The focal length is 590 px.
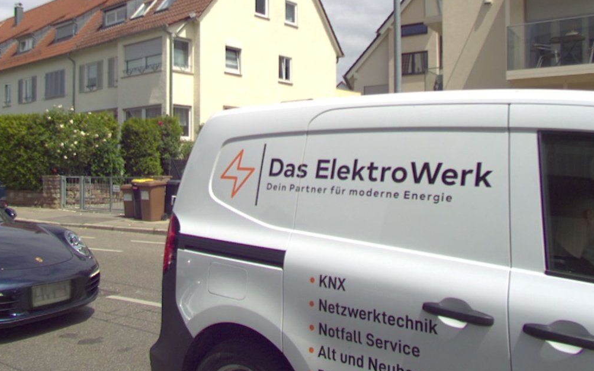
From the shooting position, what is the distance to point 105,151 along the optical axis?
66.4 ft

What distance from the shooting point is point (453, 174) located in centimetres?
236

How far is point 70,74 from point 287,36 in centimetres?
1253

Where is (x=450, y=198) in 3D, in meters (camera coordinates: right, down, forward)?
(0.58, 0.05, 2.33)

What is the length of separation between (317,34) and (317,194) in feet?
101

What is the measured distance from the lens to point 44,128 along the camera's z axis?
64.5 feet

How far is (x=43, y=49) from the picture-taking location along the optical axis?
114 ft

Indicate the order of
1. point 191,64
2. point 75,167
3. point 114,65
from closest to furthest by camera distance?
point 75,167 → point 191,64 → point 114,65

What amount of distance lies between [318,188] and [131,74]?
25.3 metres

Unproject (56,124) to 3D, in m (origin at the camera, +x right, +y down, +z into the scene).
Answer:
(-8.29, -2.01, 19.51)

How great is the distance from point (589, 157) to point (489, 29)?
15117 mm

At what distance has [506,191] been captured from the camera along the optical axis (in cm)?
223

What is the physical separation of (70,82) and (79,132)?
14001mm

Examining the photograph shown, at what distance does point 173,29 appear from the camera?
24.7m

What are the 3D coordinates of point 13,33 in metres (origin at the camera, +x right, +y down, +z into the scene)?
(-21.97, -11.46, 43.22)

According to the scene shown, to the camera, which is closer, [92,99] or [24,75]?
[92,99]

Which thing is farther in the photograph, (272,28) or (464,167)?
(272,28)

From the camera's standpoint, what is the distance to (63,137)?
19077 mm

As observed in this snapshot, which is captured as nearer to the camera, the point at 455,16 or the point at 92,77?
the point at 455,16

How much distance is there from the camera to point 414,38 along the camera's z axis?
3750 cm

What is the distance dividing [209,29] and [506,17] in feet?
45.3

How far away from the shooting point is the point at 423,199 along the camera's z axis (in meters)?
2.38

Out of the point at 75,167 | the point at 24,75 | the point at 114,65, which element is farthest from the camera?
the point at 24,75
